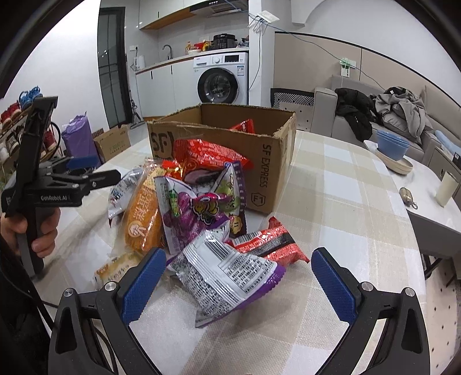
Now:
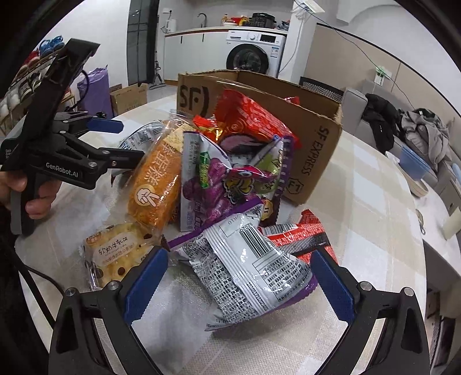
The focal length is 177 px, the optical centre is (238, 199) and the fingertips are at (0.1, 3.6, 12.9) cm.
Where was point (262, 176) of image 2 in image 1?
[219, 198]
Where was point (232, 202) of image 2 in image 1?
[207, 223]
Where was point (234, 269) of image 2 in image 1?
[204, 271]
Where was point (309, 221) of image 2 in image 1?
[274, 226]
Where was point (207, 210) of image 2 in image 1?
[185, 233]
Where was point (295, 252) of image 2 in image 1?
[261, 254]
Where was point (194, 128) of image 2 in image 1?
[164, 170]
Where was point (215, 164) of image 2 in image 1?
[183, 196]
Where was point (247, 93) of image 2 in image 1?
[200, 131]
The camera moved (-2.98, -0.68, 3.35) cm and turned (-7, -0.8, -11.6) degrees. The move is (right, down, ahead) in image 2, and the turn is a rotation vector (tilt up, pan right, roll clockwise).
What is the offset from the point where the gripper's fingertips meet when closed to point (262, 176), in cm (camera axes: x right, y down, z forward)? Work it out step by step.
Match in image 1: (219, 198)
Lens distortion: small
Without the rotation = (219, 198) rotated by (7, 0.8, 11.6) degrees = (224, 173)
Parallax in x = 224 - 262 = -38 px
Pixels from centre = 224 - 238 = -14 px
Depth = (focal length · move right - pixels from centre · move ahead) / parallax = (177 · (-2.98) - (-14) · 3.35) / (-38) = (-527.46 - (-46.9)) / (-38) = -480.56 / (-38) = 12.6 cm
Right of the camera = (x - centre x) · depth / focal length = (262 - 238) · 12.6 / 177 = 1.7 cm
Down from the camera = (y - centre y) · depth / focal length = (176 - 199) · 12.6 / 177 = -1.6 cm
From the fingertips = (right, down, depth) - fingertips = (1.7, -1.6, 12.6) - (0.1, 3.6, 12.9) = (1.6, -5.2, -0.3) cm
If I closed now, would that point be between the fingertips? no
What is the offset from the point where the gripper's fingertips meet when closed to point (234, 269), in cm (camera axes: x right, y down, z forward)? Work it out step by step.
Match in image 1: (204, 271)
Lens distortion: too large to triangulate
Estimated depth ≈ 9.5 cm
Right of the camera ≈ -0.2 cm
Down from the camera ≈ 4.0 cm
From the fingertips = (right, down, depth) - fingertips = (-0.2, 4.0, 9.5) - (0.1, 3.6, 12.9) = (-0.3, 0.4, -3.4) cm
If I closed now, would that point be between the fingertips? maybe
